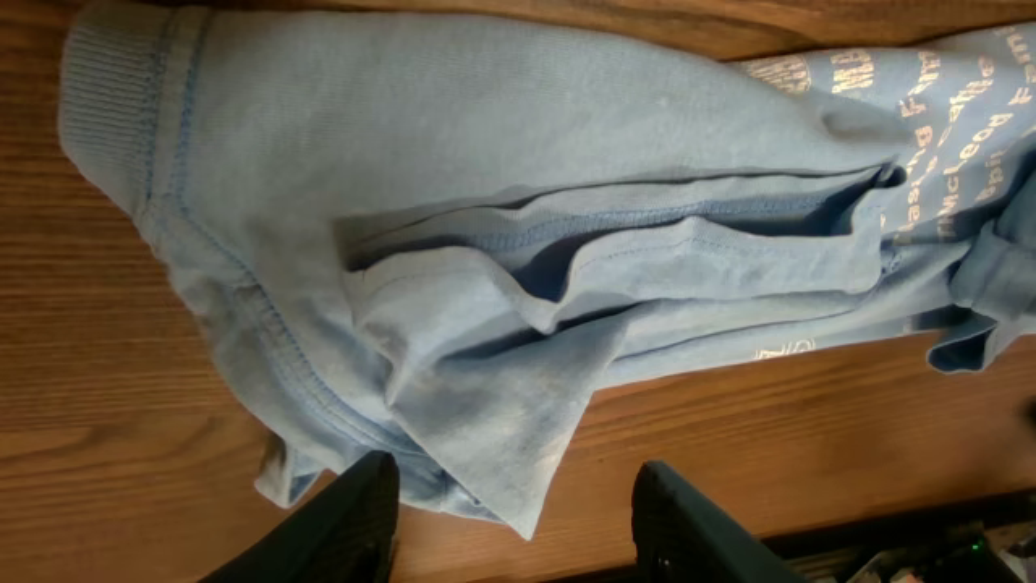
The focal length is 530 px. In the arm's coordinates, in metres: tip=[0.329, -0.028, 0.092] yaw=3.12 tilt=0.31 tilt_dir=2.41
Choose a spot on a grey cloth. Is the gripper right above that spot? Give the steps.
Grey cloth: pixel (488, 217)
Going straight down, the gripper lands at: (459, 262)
Gap right in the image ≈ 0.011 m
Gap up in the image ≈ 0.008 m
Image right, in the arm's axes = (cos(yaw), sin(yaw)) = (cos(3.12), sin(3.12)) = (-1.000, 0.022)
Image up, in the arm's axes = (-sin(yaw), cos(yaw)) = (-0.022, -1.000)
Move = gap right * image right + gap up * image up = 0.011 * (-1.000, 0.022) + 0.008 * (-0.022, -1.000) = (-0.011, -0.008) m
New position = tip + move = (0.329, -0.028) + (-0.011, -0.008) = (0.318, -0.036) m
Distance to move = sqrt((-0.011)^2 + (-0.008)^2) = 0.014 m
Lined up (within 0.02 m)? 0.014 < 0.02, so yes
